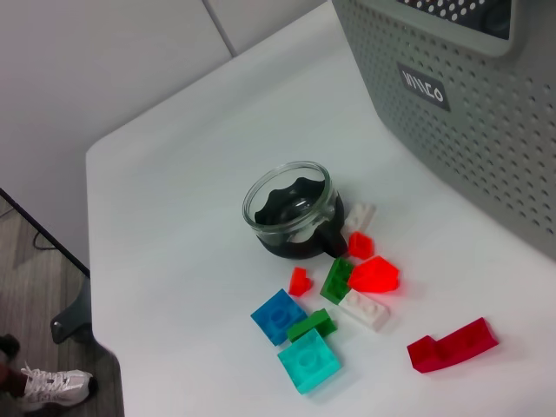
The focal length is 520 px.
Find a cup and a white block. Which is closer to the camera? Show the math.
Cup: pixel (294, 206), depth ≈ 44.4 cm
White block: pixel (363, 308), depth ≈ 35.7 cm
Compare the depths: 35.7 < 44.4
Closer: white block
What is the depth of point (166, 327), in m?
0.439
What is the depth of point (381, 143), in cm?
48.3
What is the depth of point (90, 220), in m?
0.618
